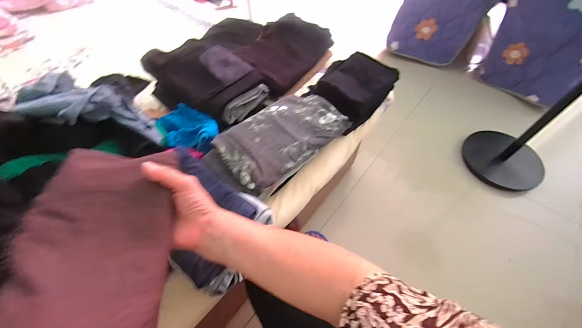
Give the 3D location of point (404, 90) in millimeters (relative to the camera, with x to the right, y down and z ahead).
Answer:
(837, -539, 1922)

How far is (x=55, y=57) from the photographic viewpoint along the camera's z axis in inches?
41.32

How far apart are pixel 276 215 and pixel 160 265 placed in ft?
0.999

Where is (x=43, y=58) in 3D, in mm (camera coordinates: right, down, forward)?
(-998, -426, 1055)

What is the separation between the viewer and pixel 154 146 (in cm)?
60.6

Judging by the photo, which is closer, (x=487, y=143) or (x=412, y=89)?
(x=487, y=143)

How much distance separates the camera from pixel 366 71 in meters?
0.752

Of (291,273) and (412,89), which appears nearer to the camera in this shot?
(291,273)

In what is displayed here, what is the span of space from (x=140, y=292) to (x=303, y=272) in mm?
185

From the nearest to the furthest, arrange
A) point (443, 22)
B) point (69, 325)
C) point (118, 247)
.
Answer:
point (69, 325)
point (118, 247)
point (443, 22)

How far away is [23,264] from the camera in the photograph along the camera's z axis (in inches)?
10.01

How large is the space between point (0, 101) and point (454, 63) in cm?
224.5

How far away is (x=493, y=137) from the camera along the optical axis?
1.277 meters

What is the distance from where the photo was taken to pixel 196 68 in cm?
73.5

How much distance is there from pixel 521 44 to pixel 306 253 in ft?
5.958

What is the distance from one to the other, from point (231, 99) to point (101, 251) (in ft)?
1.617

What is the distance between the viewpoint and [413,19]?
161.3 centimetres

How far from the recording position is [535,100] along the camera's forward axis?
151.9 centimetres

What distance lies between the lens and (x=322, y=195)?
3.952 ft

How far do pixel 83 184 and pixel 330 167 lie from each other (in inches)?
20.09

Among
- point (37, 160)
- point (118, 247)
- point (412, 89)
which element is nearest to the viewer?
point (118, 247)

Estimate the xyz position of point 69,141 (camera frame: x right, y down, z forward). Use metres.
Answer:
(-0.488, -0.051, 0.576)

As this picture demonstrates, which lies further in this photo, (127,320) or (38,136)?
(38,136)
